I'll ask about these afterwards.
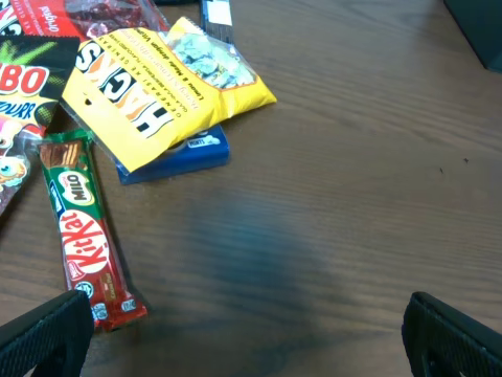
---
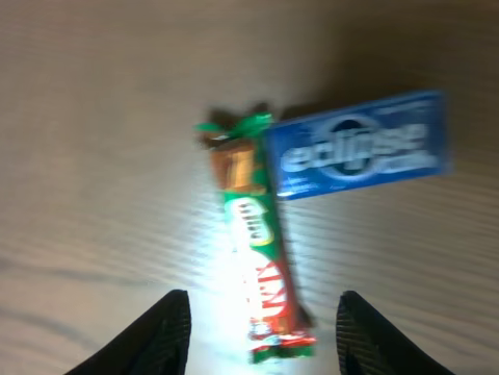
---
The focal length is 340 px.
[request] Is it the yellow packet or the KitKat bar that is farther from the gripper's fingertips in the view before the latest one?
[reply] The yellow packet.
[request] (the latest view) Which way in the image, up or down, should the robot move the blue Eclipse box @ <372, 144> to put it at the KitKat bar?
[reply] Down.
